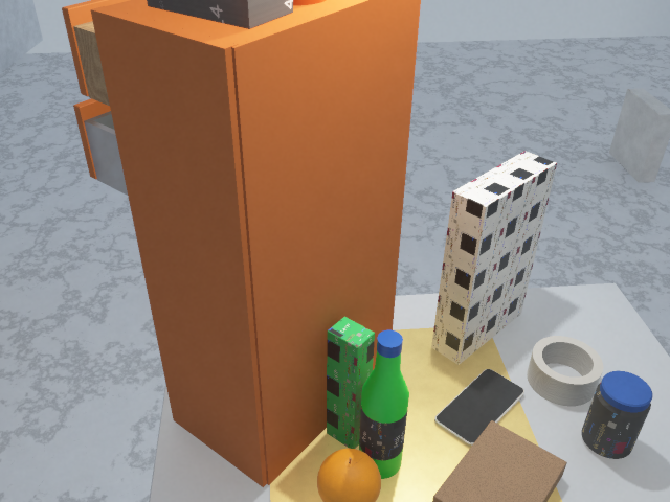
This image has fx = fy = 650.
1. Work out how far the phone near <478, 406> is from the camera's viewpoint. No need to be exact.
around 97 centimetres
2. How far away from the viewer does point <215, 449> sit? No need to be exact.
around 90 centimetres
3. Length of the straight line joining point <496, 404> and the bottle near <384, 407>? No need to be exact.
around 26 centimetres
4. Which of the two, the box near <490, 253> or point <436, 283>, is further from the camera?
point <436, 283>
